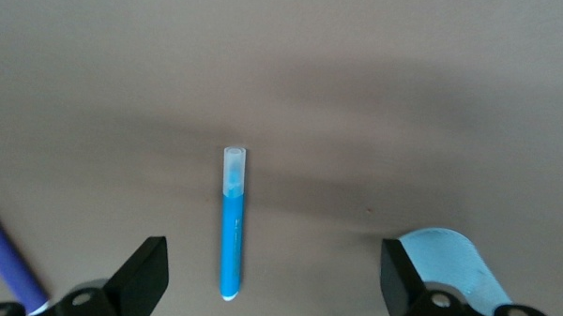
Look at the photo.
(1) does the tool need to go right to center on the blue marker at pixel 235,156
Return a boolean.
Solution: False
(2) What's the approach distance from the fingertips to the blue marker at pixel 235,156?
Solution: 0.104 m
